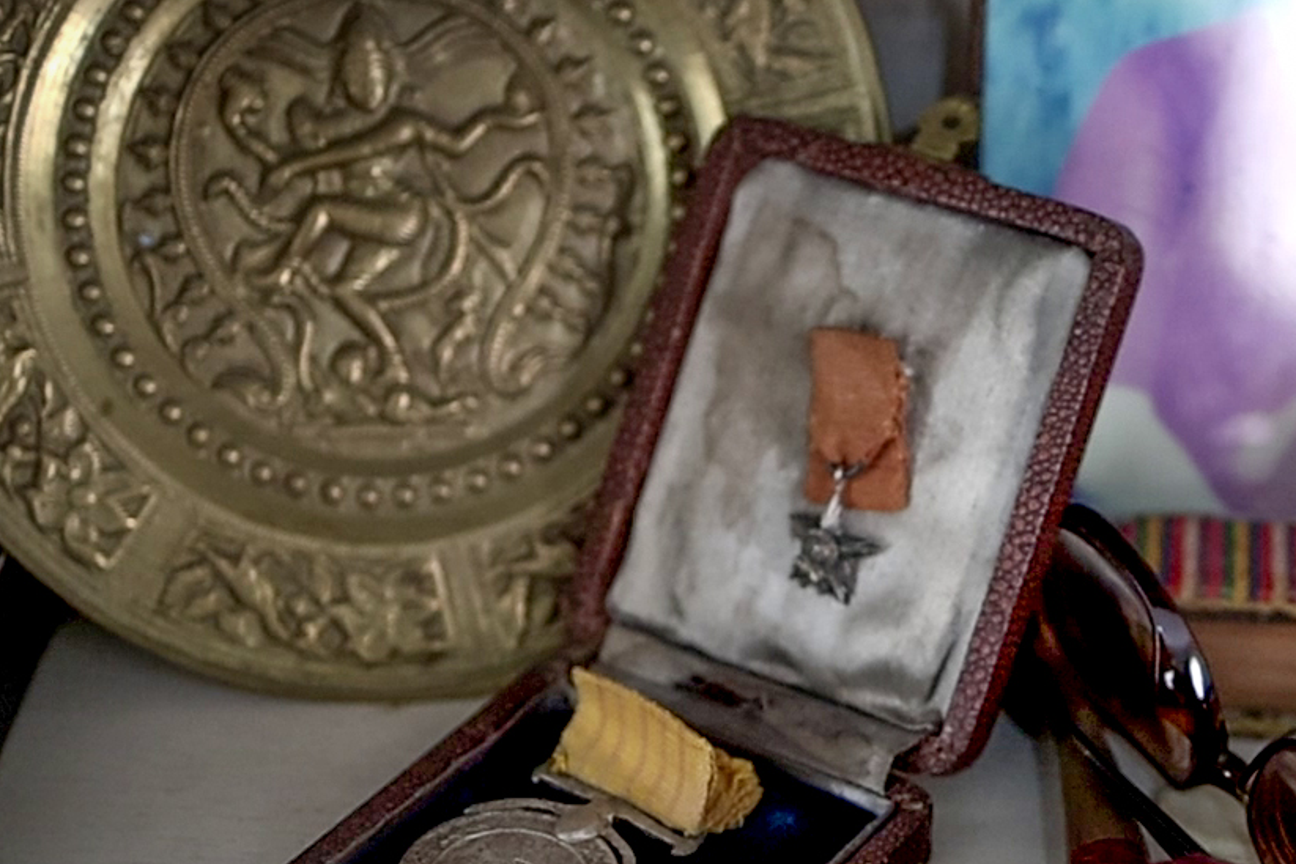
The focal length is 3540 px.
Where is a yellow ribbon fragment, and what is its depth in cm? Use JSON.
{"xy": [651, 759], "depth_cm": 58.3}
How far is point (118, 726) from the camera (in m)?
0.62
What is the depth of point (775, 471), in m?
0.61
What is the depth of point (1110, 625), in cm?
60.0
